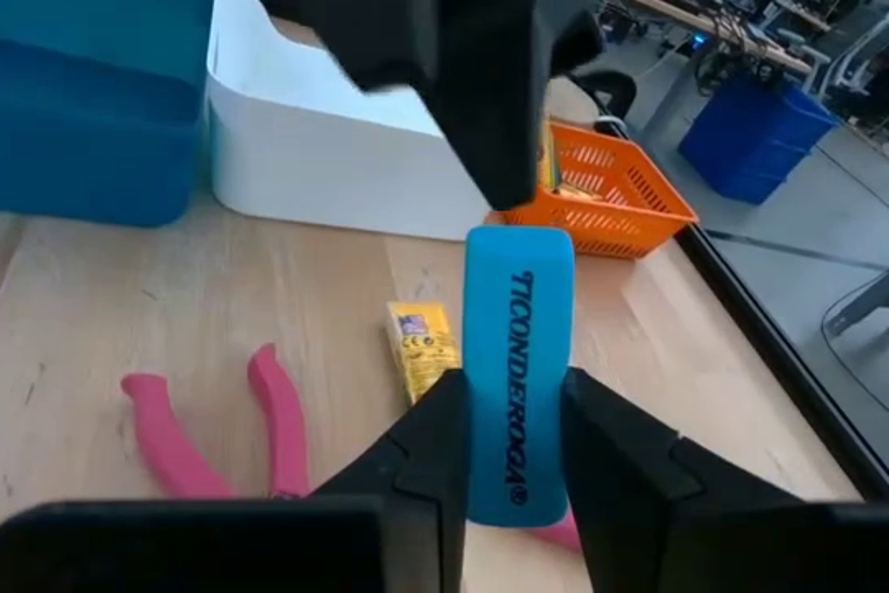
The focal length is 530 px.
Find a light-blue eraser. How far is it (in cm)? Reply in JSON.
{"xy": [519, 371], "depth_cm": 10.4}
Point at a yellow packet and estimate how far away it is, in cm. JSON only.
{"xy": [422, 350], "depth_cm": 27.5}
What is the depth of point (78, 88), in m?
0.339
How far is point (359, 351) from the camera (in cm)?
28.2
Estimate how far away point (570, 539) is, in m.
0.244
